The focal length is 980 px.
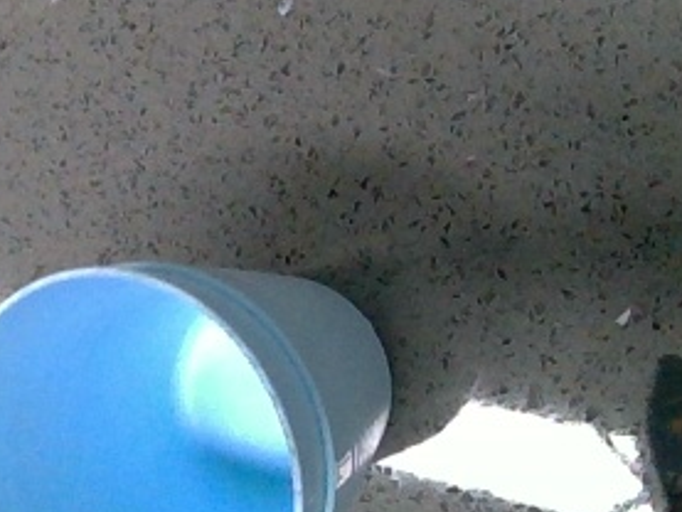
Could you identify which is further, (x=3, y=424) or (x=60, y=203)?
(x=60, y=203)

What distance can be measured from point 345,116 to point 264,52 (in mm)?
30

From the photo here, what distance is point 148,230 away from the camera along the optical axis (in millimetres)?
280

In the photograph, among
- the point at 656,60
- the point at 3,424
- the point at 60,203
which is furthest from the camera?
the point at 60,203

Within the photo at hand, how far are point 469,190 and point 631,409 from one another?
0.210ft

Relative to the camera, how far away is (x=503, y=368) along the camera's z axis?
255 millimetres

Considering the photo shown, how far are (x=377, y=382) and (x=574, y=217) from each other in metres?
0.062

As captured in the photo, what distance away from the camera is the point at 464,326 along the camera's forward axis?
10.12 inches

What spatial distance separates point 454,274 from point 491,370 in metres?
0.025

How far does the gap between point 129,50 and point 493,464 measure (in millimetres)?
151

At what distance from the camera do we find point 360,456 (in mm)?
225

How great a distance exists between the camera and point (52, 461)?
21.0 cm

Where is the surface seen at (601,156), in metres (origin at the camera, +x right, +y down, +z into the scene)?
(0.062, -0.025, 0.246)

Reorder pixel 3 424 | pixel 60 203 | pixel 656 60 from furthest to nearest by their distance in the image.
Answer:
pixel 60 203, pixel 656 60, pixel 3 424

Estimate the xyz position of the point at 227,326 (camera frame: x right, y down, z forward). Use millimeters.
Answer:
(-20, 12, 173)

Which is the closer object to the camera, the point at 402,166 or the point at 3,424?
the point at 3,424

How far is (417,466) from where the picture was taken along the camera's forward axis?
0.262 metres

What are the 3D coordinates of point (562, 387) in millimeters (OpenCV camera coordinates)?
(52, 31, 251)

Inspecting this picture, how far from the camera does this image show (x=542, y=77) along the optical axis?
0.816 feet

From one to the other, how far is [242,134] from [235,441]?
83 mm

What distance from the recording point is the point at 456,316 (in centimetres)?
25.7

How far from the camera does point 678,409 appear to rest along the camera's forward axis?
4.06 inches
